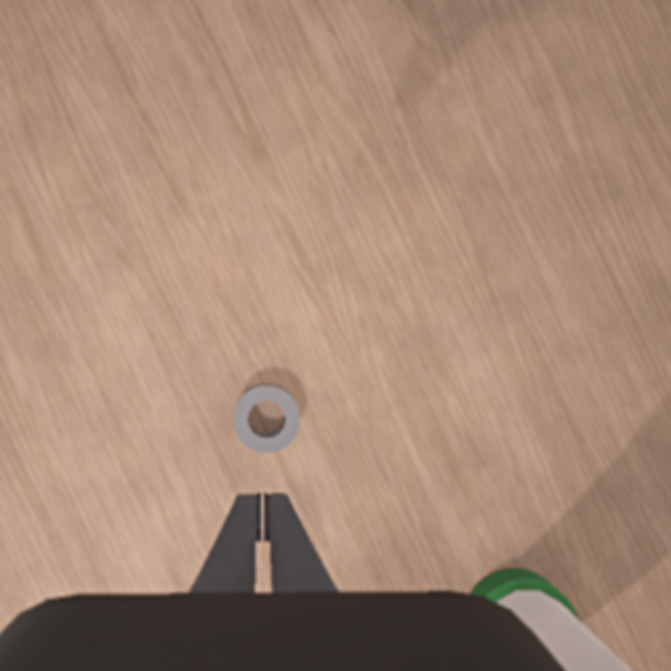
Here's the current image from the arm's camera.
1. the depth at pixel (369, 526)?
About 39.5 centimeters
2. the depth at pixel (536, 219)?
About 41.3 centimeters
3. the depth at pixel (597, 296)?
About 42.5 centimeters
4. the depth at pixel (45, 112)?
About 32.9 centimeters
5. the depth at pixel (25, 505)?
About 33.7 centimeters
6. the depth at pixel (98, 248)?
About 34.2 centimeters
